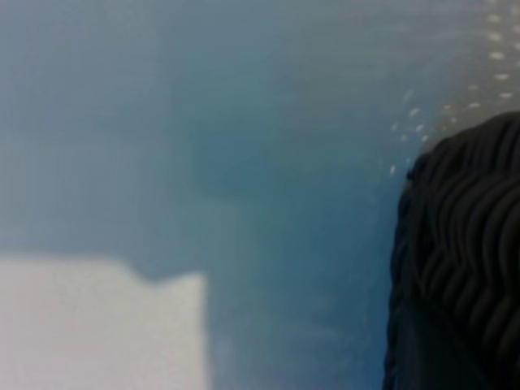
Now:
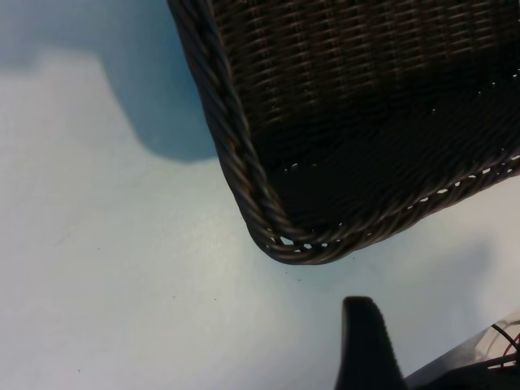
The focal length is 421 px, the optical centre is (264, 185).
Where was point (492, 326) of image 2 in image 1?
out of view
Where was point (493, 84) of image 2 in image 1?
out of view
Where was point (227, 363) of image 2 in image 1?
out of view
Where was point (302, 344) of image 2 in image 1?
out of view
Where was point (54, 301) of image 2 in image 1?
out of view
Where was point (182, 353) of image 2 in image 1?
out of view
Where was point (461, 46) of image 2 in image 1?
out of view
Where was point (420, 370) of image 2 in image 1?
out of view
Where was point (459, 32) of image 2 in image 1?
out of view
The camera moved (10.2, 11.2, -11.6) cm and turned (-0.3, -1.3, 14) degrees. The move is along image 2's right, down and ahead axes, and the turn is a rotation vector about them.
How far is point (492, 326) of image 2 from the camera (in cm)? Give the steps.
Same point in image 1: out of view, so can't triangulate
Estimated depth ≈ 38.7 cm
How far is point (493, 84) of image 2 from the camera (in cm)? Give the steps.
Same point in image 1: out of view, so can't triangulate
Estimated depth ≈ 29.5 cm
